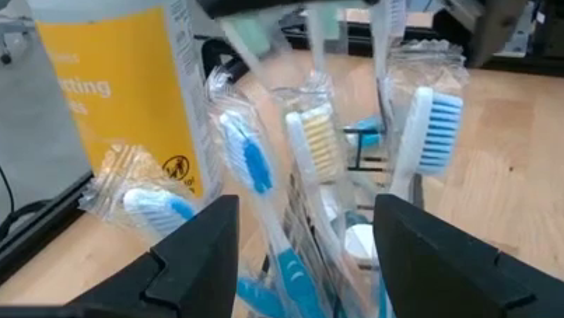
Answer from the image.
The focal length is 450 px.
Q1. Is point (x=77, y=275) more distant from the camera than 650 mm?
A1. no

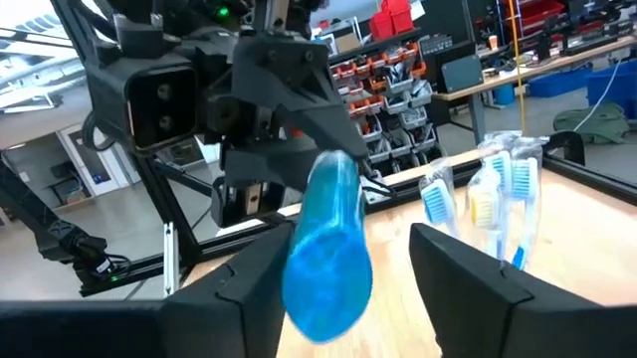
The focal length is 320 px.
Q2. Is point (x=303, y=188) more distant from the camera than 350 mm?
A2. no

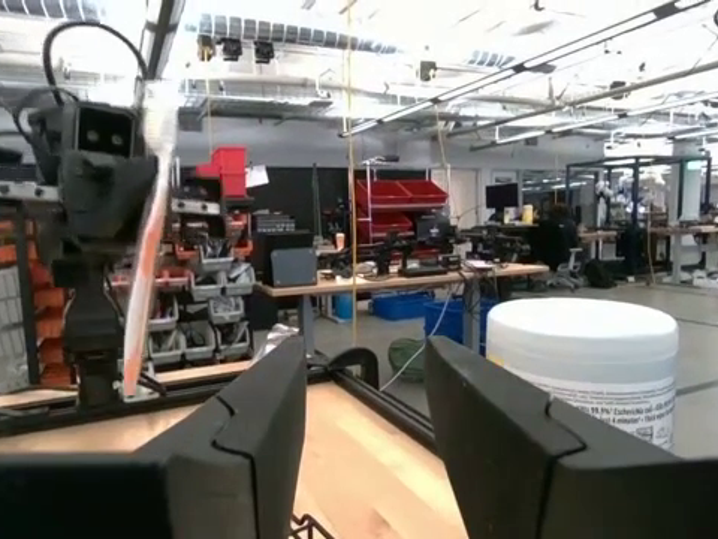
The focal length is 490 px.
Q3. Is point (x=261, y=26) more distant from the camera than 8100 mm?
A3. no

